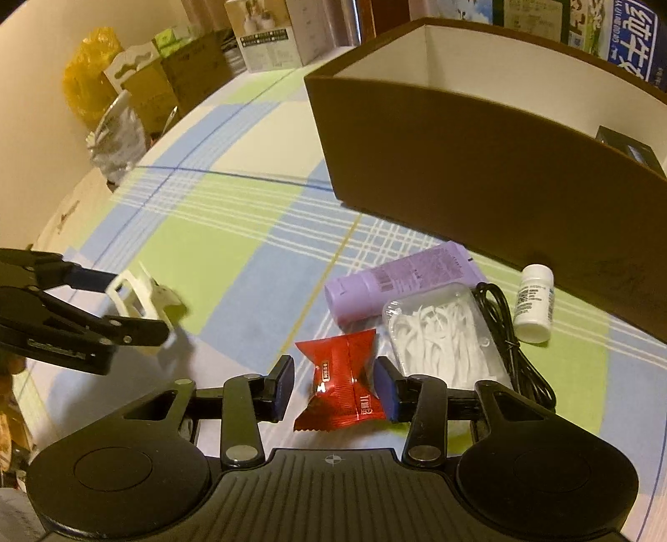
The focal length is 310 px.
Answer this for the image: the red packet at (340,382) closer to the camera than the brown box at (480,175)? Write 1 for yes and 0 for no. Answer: 1
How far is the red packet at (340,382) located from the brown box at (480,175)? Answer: Close to 138 millimeters.
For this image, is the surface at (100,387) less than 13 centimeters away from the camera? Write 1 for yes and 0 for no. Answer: 0
